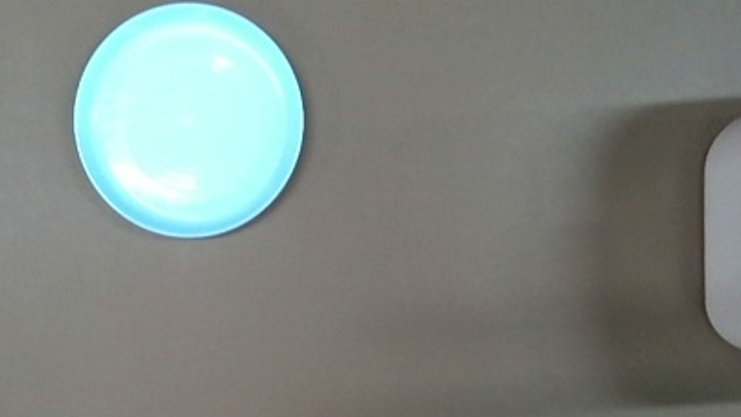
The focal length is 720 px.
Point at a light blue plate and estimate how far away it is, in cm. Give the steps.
Location: (187, 100)
Endpoints: (188, 4), (188, 237)
Span in pixels = 237 - 4 = 233 px
Real span ≈ 18.5 cm
Depth = focal length · real span / span in pixels = 720 · 18.5 / 233 = 57.2 cm
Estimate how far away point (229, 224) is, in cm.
58.9
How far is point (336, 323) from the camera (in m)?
0.610
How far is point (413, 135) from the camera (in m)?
0.595
